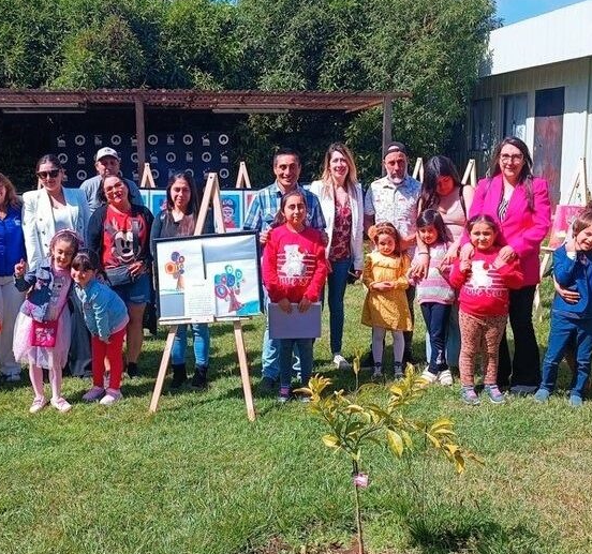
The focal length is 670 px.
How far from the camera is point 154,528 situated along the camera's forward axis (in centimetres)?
334

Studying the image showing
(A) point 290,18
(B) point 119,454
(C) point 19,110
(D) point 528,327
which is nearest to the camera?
(B) point 119,454

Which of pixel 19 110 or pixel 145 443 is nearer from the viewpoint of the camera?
pixel 145 443

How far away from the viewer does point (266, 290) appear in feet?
17.1

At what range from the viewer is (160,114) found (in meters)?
15.0

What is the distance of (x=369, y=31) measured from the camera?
16065mm

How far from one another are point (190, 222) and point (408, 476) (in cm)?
272

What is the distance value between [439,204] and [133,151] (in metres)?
10.3

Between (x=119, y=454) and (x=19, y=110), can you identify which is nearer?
(x=119, y=454)

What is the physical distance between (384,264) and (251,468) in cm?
225

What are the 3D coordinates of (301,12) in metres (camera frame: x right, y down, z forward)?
(0.13, -6.17, 15.65)

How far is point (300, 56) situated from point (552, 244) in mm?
9945

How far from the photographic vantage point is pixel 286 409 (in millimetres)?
5001

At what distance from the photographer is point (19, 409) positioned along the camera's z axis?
204 inches

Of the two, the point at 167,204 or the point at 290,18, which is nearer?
the point at 167,204

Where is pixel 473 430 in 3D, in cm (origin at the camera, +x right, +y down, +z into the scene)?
(120, 104, 462)

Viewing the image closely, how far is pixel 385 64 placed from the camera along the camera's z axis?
15627 mm

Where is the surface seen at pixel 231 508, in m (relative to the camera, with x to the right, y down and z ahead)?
(-0.34, 1.19, 3.48)

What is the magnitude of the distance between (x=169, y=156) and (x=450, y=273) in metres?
10.0

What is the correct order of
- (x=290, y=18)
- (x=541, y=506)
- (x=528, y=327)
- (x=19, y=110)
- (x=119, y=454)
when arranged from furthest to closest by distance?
(x=290, y=18) > (x=19, y=110) > (x=528, y=327) > (x=119, y=454) > (x=541, y=506)

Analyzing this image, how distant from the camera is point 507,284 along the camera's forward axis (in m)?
4.98

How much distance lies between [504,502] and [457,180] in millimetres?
2788

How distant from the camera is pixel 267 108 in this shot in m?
12.9
